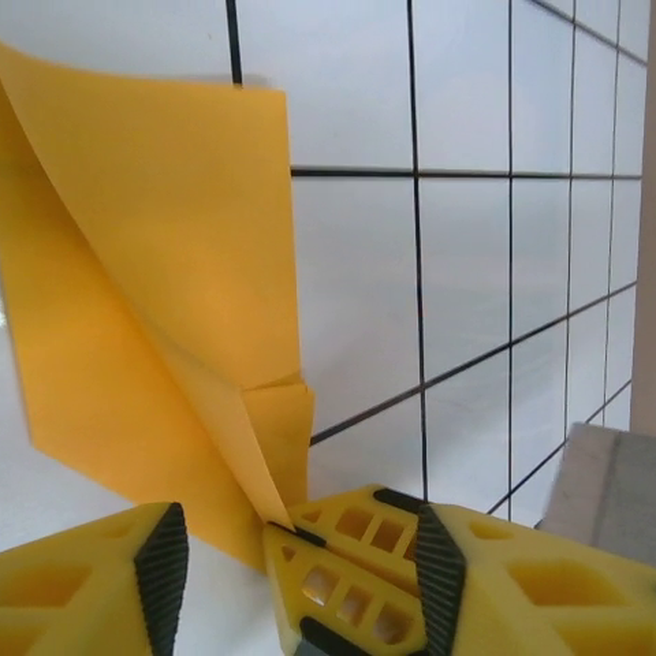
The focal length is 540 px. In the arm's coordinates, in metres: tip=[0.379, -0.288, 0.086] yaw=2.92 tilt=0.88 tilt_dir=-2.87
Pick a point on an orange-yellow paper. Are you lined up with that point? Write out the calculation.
Orange-yellow paper: at (140, 192)
Going straight down, the gripper lands at: (96, 441)
Gap right in the image ≈ 0.013 m
Gap up in the image ≈ 0.068 m
Image right, in the arm's axes = (cos(yaw), sin(yaw)) = (cos(2.92), sin(2.92)) = (-0.976, 0.220)
Image up, in the arm's axes = (-sin(yaw), cos(yaw)) = (-0.220, -0.976)
Move = gap right * image right + gap up * image up = 0.013 * (-0.976, 0.220) + 0.068 * (-0.220, -0.976) = (-0.028, -0.064) m
Target = tip + move = (0.379, -0.288) + (-0.028, -0.064) = (0.351, -0.352) m
Length of the move = sqrt((-0.028)^2 + (-0.064)^2) = 0.070 m
Lined up (within 0.02 m)? 0.070 >= 0.02, so no
